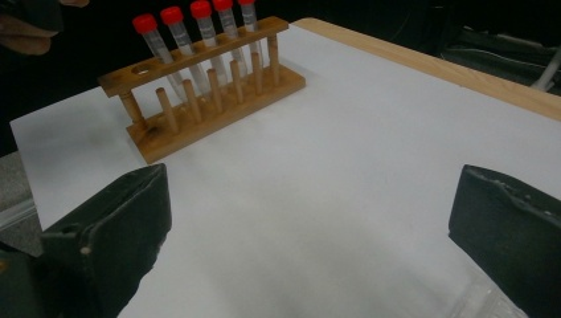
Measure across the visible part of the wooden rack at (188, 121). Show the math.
Real span ~ 20.7 cm
Opposite edges: (131, 117), (277, 45)
Apparent span = sqrt((277 - 131)**2 + (117 - 45)**2) = 163 px
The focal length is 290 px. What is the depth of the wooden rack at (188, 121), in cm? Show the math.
Depth = focal length * real span / apparent span = 290 * 20.7 / 163 = 36.8 cm
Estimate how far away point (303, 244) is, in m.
0.246
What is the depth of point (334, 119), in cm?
36.4
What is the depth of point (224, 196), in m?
0.289
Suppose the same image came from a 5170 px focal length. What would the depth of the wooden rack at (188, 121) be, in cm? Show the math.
Depth = focal length * real span / apparent span = 5170 * 20.7 / 163 = 656.6 cm
